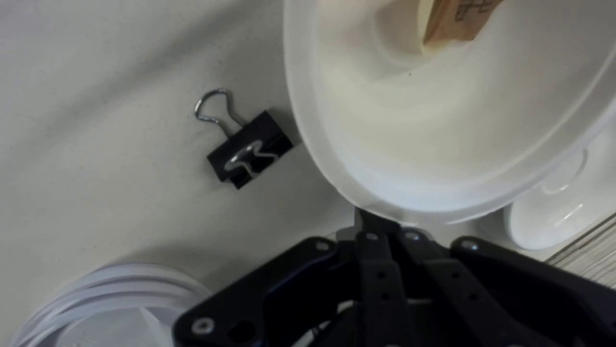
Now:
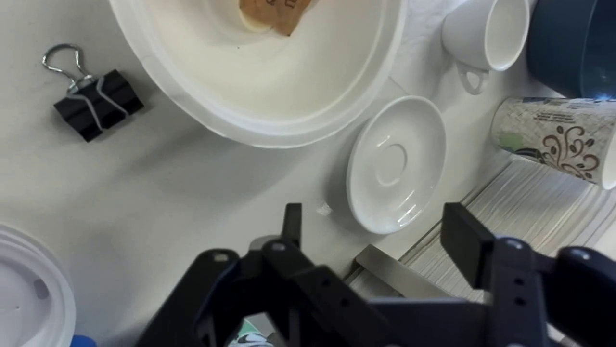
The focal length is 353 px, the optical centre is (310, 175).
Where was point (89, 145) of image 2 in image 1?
[239, 190]
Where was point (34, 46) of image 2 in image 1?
[187, 97]
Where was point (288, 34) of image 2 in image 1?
[471, 38]
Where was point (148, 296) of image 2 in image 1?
hidden
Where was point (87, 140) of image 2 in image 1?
[238, 186]
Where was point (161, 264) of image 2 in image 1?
hidden
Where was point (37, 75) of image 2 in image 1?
[190, 127]
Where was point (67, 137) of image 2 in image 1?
[218, 183]
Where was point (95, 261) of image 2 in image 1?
hidden
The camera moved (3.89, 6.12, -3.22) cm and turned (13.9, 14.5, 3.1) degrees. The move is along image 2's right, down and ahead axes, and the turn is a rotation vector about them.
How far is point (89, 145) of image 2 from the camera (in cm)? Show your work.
In image 1: (239, 190)
Lens distortion: small
Without the rotation = (239, 190) rotated by (-13.9, -14.5, -3.1) degrees = (136, 292)
Shift in y = 292 - 145 = 147 px
Pixels from centre = 292 - 175 = 117 px
Depth = (focal length · move down - pixels from centre · move ahead) / shift = (353 · 6.12 - 117 · (-3.22)) / 147 = (2160.36 - (-376.74)) / 147 = 2537.1 / 147 = 17.3 cm
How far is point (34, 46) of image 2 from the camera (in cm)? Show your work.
In image 1: (187, 97)
Lens distortion: small
Without the rotation = (187, 97) rotated by (-13.9, -14.5, -3.1) degrees = (76, 190)
Shift in y = 190 - 46 = 144 px
Pixels from centre = 190 - 175 = 15 px
Depth = (focal length · move down - pixels from centre · move ahead) / shift = (353 · 6.12 - 15 · (-3.22)) / 144 = (2160.36 - (-48.3)) / 144 = 2208.66 / 144 = 15.3 cm
